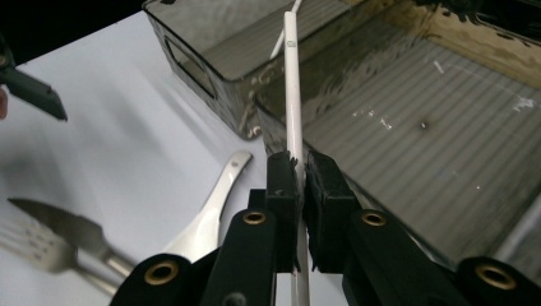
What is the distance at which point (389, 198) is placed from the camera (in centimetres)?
21.5

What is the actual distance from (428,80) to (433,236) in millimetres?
163

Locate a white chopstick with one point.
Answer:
[294, 82]

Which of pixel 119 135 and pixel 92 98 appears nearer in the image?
pixel 119 135

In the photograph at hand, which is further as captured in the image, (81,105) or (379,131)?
(81,105)

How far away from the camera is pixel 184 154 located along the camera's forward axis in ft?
0.847

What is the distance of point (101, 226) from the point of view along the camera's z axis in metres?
0.226

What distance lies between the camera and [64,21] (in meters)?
0.400

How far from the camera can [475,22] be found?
280 mm

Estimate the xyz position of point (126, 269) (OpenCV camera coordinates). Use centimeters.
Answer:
(-10.5, 8.5, 20.3)

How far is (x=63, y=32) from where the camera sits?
398 mm

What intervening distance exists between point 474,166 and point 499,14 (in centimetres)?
16.0

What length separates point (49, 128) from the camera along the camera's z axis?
294 millimetres

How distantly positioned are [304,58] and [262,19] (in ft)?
0.603

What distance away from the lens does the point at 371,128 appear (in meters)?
0.253

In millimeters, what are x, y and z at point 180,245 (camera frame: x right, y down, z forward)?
(-68, 70, 211)

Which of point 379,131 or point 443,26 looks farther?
point 443,26

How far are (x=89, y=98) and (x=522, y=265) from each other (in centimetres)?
41.7
